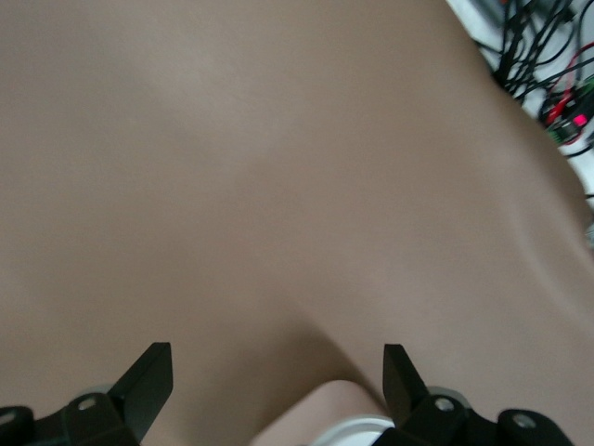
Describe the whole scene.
A smooth, tan surface with soft folds fills most of the view, and two black gripper fingers reach in from the bottom edge. Between the fingers, at the bottom, is part of a pale pinkish object with a rounded white part. A tangle of black and red wires with some electronics sits on a white surface in the top right corner.
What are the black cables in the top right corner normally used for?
Cables like these are normally used to carry power or signals between electronic parts.
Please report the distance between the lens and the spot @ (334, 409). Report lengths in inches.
16.0 inches
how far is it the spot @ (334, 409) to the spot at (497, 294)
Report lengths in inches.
11.1 inches
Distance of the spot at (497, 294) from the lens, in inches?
19.9 inches
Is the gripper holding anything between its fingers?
No, the two black fingers are apart and nothing is gripped between them.
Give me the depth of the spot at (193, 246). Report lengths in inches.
18.7 inches
